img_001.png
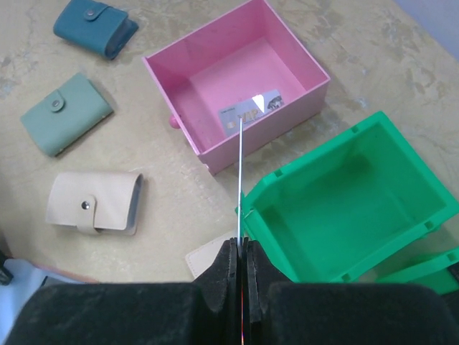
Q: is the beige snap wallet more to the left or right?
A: left
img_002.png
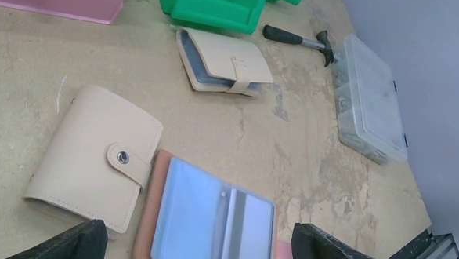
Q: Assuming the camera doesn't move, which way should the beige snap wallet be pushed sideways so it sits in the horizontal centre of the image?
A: right
